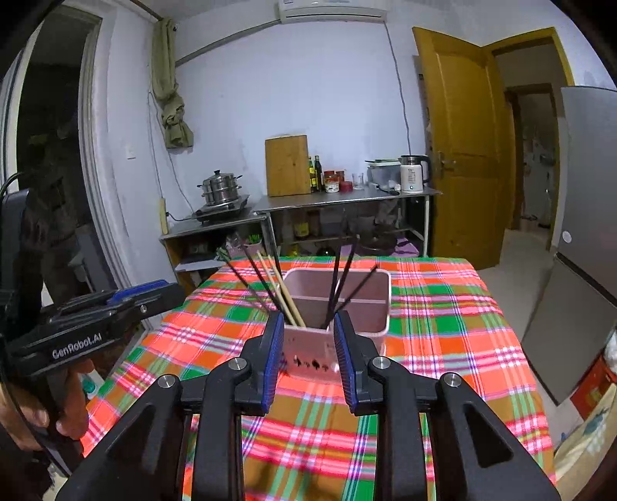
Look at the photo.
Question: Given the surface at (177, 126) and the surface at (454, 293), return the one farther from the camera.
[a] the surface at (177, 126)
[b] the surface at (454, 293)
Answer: a

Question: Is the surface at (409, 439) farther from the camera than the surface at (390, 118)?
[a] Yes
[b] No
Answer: b

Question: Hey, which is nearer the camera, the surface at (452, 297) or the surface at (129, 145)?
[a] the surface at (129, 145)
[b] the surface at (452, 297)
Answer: b

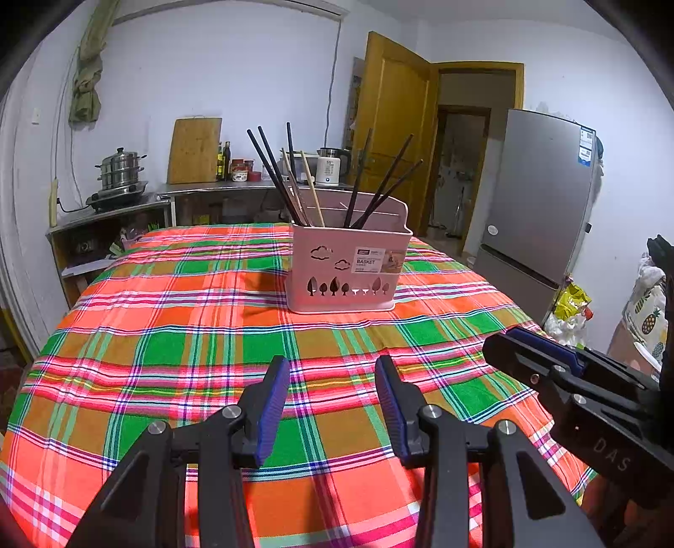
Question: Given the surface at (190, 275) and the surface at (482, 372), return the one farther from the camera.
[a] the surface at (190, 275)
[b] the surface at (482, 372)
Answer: a

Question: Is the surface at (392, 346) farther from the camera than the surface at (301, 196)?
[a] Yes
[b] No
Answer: b

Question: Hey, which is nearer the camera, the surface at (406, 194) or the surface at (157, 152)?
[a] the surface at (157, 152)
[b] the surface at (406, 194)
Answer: a

